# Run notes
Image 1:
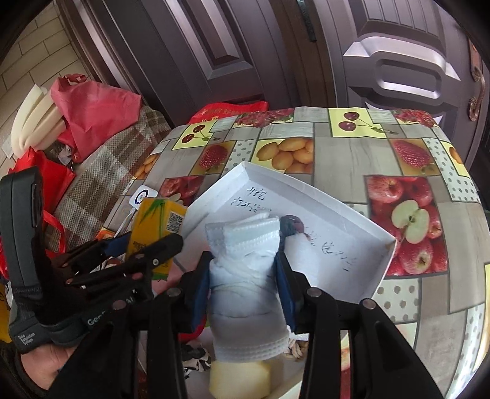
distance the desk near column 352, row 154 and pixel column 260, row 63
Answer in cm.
Approximately 50.2 cm.
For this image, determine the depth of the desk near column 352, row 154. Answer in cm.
The camera is 28.0 cm from the desk near column 352, row 154.
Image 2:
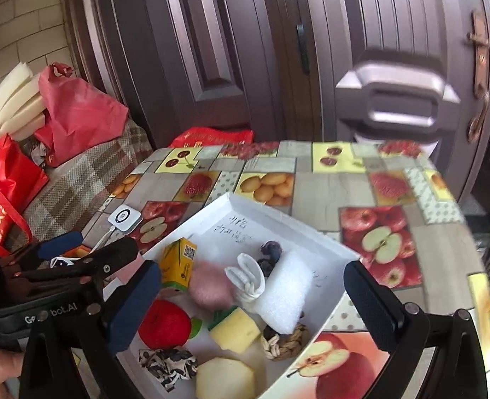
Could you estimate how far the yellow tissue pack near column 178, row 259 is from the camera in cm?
25.2 cm.
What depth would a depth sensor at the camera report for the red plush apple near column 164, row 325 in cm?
I'd say 20.1 cm.
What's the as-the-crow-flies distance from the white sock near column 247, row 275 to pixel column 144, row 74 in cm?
Approximately 81.3 cm.
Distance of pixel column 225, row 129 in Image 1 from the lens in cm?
Looks like 45.5 cm.
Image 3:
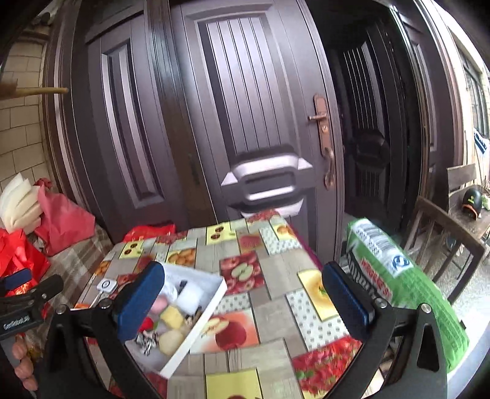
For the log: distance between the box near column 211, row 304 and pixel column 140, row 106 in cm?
96.0 cm
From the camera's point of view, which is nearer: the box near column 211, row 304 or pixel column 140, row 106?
The nearer one is the box near column 211, row 304.
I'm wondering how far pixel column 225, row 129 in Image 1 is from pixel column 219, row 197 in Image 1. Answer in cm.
24.2 cm or so.
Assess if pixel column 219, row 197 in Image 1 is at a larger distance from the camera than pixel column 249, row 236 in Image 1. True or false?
true
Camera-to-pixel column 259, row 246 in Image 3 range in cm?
Estimated at 60.2 cm.
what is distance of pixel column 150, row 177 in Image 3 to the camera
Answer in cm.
The depth is 93.3 cm.
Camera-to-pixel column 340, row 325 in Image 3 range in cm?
The camera is 28.7 cm from pixel column 340, row 325 in Image 3.
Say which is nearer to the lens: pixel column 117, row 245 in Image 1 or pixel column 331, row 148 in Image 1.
Pixel column 117, row 245 in Image 1 is nearer the lens.
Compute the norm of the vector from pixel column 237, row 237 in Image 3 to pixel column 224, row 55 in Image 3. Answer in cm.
~88.1 cm
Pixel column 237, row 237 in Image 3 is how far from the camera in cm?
68.5 cm or so.
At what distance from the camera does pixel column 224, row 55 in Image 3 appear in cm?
The camera is 71.9 cm from pixel column 224, row 55 in Image 3.
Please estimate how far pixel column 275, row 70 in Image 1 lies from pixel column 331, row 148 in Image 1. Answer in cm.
~44.0 cm
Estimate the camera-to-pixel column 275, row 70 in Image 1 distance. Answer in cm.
It's 53.2 cm away.
